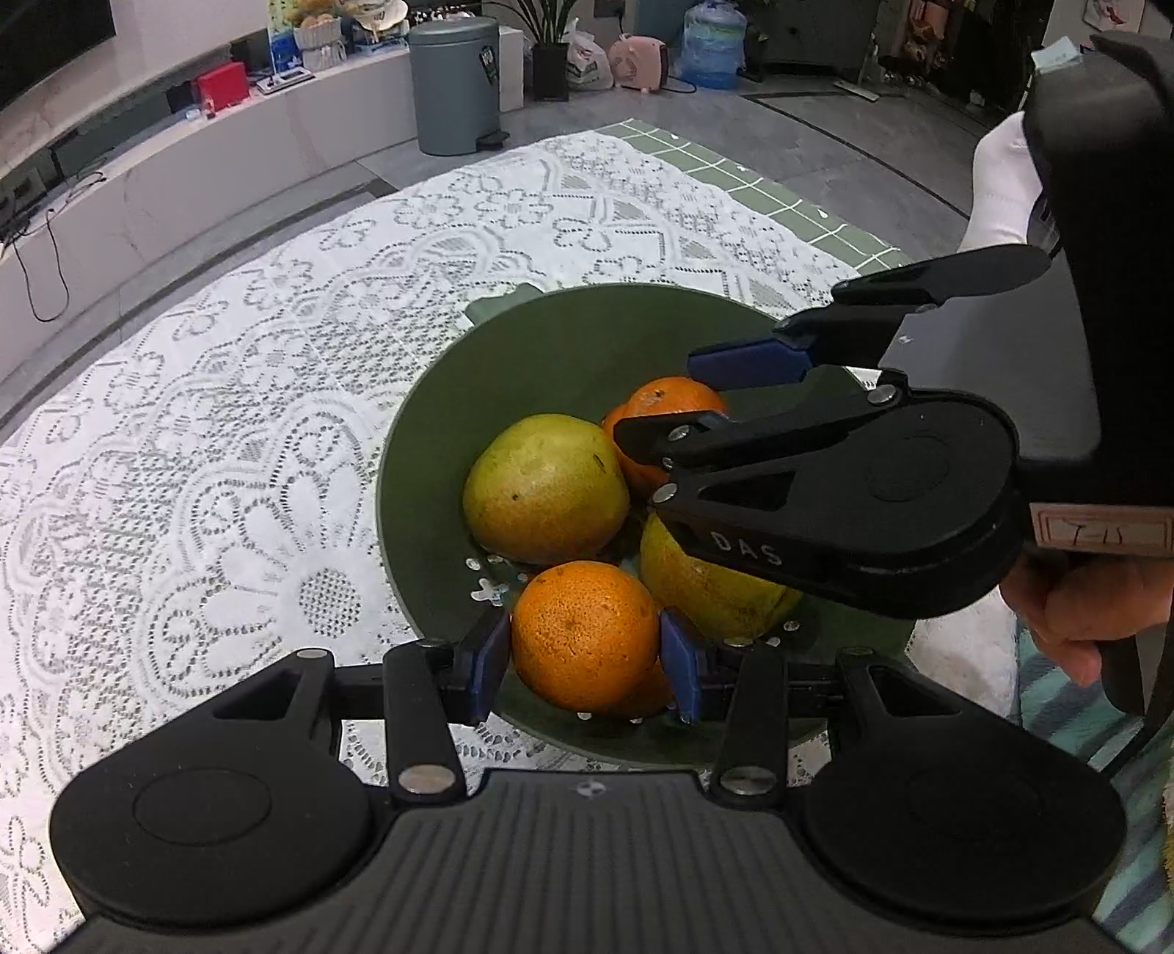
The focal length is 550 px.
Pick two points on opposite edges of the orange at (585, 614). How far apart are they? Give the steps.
Physical size ≈ 4.2 cm
Edge pixels: (585, 561), (585, 711)
Size in pixels = 711 − 561 = 150 px
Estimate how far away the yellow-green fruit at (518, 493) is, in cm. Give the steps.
Physical size ≈ 6.4 cm
Edge pixels: (463, 503), (622, 477)
Size in pixels = √((622 − 463)² + (503 − 477)²) = 161 px
Depth = focal length × physical size / size in pixels = 550 × 6.4 / 161 = 21.9 cm
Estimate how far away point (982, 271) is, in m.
0.121
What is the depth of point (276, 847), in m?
0.043
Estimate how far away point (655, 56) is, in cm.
158.4
